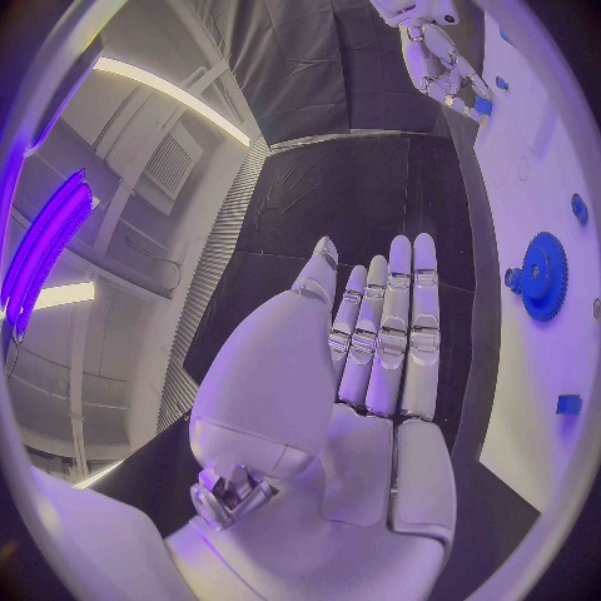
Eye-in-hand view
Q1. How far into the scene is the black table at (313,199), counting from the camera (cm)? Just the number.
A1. 89

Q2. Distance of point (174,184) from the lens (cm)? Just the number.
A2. 136

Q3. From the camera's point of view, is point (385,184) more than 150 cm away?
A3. No

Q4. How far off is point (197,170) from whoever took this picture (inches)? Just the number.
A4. 60

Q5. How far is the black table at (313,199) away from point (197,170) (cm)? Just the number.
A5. 161

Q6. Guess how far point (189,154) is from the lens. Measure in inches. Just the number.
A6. 55

